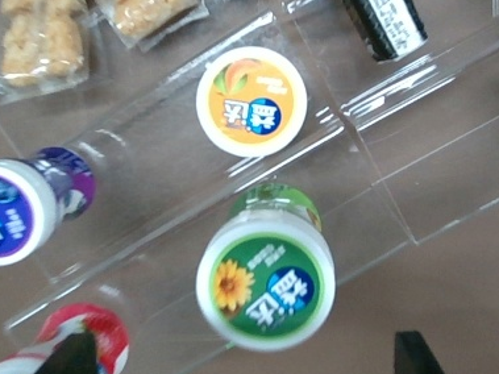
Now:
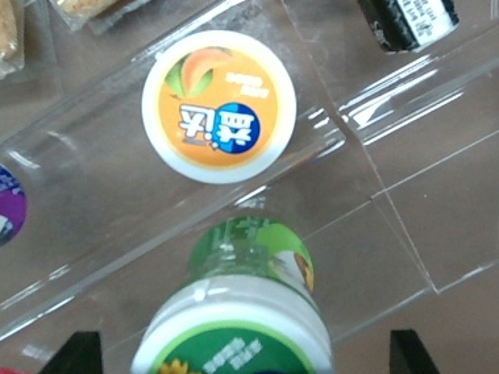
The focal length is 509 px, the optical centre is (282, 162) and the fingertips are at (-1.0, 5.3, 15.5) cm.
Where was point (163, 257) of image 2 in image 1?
[205, 220]
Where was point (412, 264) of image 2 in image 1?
[396, 220]
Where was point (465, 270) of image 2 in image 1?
[438, 225]
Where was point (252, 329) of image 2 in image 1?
[279, 238]
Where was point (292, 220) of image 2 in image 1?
[305, 191]
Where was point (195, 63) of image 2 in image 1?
[235, 70]
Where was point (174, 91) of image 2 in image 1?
[220, 90]
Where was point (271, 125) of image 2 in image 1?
[289, 114]
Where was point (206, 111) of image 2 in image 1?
[242, 104]
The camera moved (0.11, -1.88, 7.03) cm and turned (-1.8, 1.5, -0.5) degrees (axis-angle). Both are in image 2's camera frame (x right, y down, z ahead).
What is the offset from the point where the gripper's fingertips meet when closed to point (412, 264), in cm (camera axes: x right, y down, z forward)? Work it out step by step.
In image 1: (396, 220)
Lens distortion: small
Without the rotation = (396, 220) rotated by (1.8, -1.5, 0.5) degrees = (381, 205)
Shift in y = 205 - 264 = -59 px
Pixels from centre = 205 - 162 = 43 px
Depth = (focal length * move down - pixels from centre * move ahead) / shift = (509 * (-1.88) - 43 * 7.03) / (-59) = (-956.92 - 302.29) / (-59) = -1259.21 / (-59) = 21.3 cm
Right of the camera = (x - centre x) * depth / focal length = (412 - 282) * 21.3 / 509 = 5.4 cm
Down from the camera = (y - centre y) * depth / focal length = (264 - 162) * 21.3 / 509 = 4.3 cm
From the fingertips = (right, down, depth) - fingertips = (5.4, 4.3, 21.3) - (-1.0, 5.3, 15.5) = (6.4, -1.0, 5.8) cm
Between the fingers? no
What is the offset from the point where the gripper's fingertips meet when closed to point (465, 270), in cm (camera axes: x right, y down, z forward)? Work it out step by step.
In image 1: (438, 225)
Lens distortion: small
Without the rotation = (438, 225) rotated by (1.8, -1.5, 0.5) degrees = (423, 210)
Shift in y = 210 - 270 = -60 px
Pixels from centre = 210 - 162 = 48 px
Depth = (focal length * move down - pixels from centre * move ahead) / shift = (509 * (-1.88) - 48 * 7.03) / (-60) = (-956.92 - 337.44) / (-60) = -1294.36 / (-60) = 21.6 cm
Right of the camera = (x - centre x) * depth / focal length = (465 - 282) * 21.6 / 509 = 7.8 cm
Down from the camera = (y - centre y) * depth / focal length = (270 - 162) * 21.6 / 509 = 4.6 cm
From the fingertips = (right, down, depth) - fingertips = (7.8, 4.6, 21.6) - (-1.0, 5.3, 15.5) = (8.8, -0.7, 6.1) cm
Between the fingers? no
